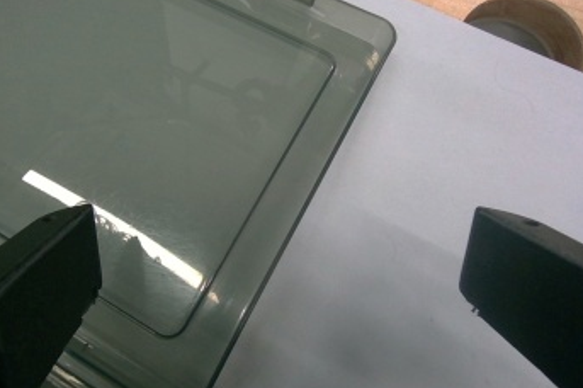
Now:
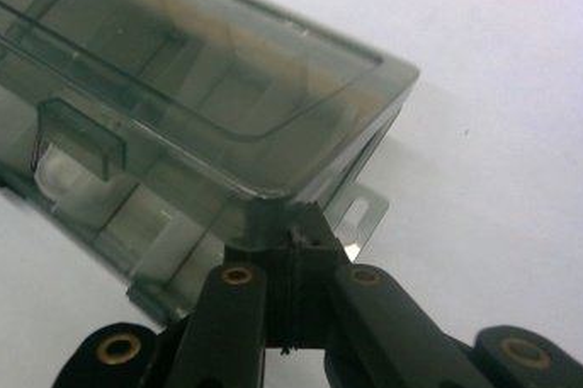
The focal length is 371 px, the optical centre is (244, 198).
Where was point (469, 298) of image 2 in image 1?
out of view
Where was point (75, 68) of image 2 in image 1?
out of view
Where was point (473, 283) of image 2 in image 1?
out of view
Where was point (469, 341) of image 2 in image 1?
out of view
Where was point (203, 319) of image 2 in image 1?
on the gripper
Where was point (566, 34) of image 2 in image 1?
[484, 189]
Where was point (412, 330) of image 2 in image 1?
on the gripper
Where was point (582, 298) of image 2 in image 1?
out of view
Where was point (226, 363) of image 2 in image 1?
on the gripper
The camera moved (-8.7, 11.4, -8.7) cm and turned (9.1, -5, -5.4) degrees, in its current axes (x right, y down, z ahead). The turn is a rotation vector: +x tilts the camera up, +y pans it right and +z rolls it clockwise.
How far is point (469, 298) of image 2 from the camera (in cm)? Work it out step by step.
Match in image 1: out of view, so can't triangulate
Depth ≈ 16.7 cm
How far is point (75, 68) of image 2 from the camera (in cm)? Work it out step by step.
Match in image 1: out of view, so can't triangulate
Depth ≈ 19.4 cm
